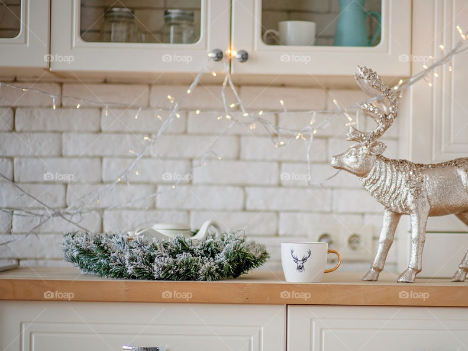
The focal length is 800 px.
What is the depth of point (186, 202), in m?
1.945
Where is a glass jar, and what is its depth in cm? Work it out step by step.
Pixel: (119, 26)
Opposite edges: (102, 25), (136, 28)
Size in the image = √((136 − 102)² + (28 − 25)²) = 34 px
True size ≈ 7.6 cm
Depth = focal length × true size ÷ size in the image = 800 × 7.6 ÷ 34 = 178.8 cm
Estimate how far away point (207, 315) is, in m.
1.518
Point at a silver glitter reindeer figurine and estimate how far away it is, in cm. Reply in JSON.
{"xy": [425, 189], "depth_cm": 160.6}
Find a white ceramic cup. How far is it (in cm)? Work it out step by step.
Pixel: (306, 261)
Opposite edges: (282, 263), (341, 258)
Size in the image = √((341 − 282)² + (263 − 258)²) = 59 px
True size ≈ 11.6 cm
Depth = focal length × true size ÷ size in the image = 800 × 11.6 ÷ 59 = 157.3 cm
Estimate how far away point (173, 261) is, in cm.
154.1
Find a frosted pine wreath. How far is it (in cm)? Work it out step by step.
Pixel: (163, 257)
Opposite edges: (63, 253), (265, 258)
Size in the image = √((265 − 63)² + (258 − 253)²) = 202 px
True size ≈ 40.3 cm
Depth = focal length × true size ÷ size in the image = 800 × 40.3 ÷ 202 = 159.6 cm
